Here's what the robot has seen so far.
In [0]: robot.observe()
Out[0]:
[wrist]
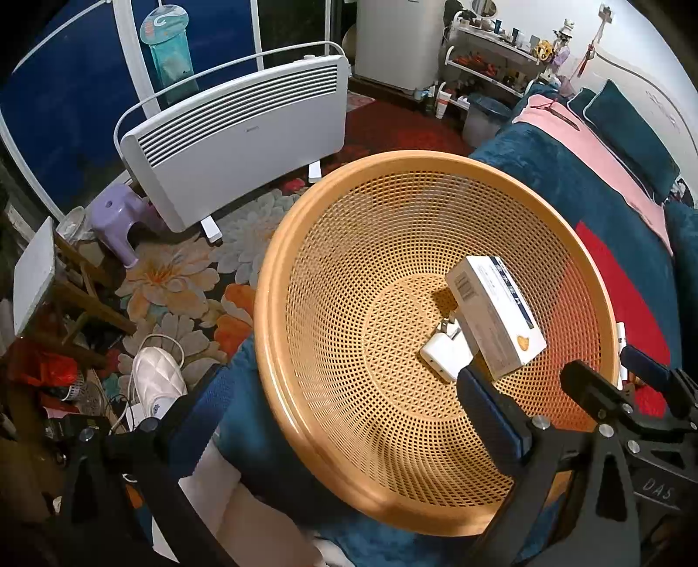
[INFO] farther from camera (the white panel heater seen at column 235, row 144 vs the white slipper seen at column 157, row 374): The white panel heater
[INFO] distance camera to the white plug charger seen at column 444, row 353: 20.6 cm
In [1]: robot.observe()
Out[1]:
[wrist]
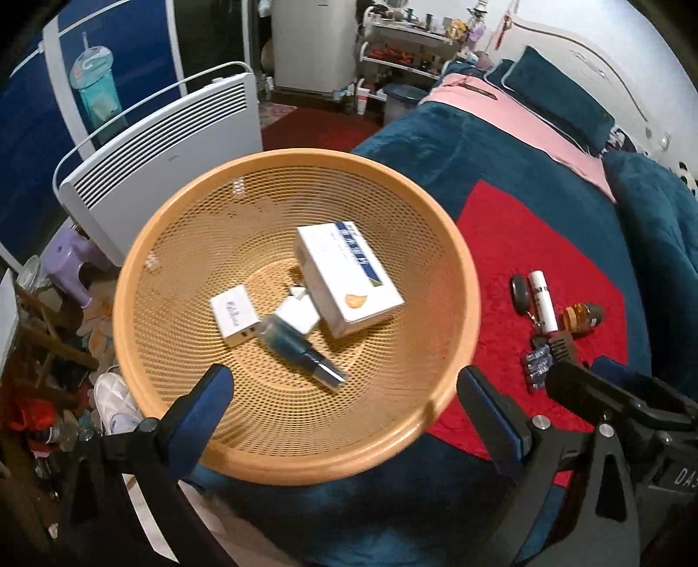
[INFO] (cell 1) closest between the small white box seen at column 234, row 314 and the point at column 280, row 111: The small white box seen at column 234, row 314
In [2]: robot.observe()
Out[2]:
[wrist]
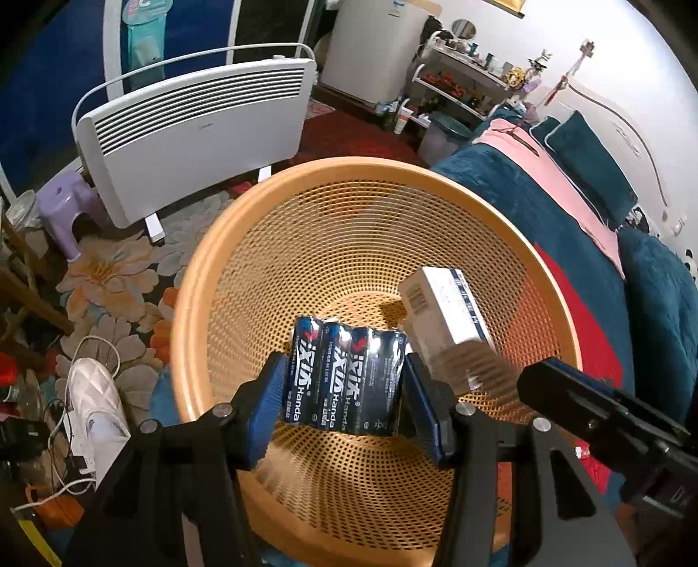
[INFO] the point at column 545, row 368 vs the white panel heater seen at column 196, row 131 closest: The point at column 545, row 368
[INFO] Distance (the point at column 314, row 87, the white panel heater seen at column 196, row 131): 122.3 cm
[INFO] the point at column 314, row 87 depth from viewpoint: 139.1 cm
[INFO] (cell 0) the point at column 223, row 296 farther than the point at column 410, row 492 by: 64.8 cm
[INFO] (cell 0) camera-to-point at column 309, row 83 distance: 64.7 cm
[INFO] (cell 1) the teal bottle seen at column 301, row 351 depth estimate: 21.8 cm
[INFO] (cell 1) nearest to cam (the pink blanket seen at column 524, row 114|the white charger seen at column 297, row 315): The white charger
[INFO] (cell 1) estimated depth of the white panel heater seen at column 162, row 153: 60.6 cm
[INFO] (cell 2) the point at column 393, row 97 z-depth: 132.7 cm
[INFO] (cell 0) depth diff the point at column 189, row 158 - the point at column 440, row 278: 35.1 cm
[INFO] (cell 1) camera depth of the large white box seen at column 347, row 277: 22.2 cm
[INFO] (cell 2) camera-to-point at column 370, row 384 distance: 10.4 cm
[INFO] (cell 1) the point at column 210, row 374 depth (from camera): 9.0 cm
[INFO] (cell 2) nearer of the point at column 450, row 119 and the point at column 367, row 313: The point at column 367, row 313
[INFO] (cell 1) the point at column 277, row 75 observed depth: 127.5 cm
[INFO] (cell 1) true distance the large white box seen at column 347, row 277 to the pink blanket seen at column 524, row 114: 121.7 cm
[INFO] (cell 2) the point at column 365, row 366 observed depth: 10.7 cm
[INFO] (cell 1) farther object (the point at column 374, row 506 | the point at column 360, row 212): The point at column 360, row 212
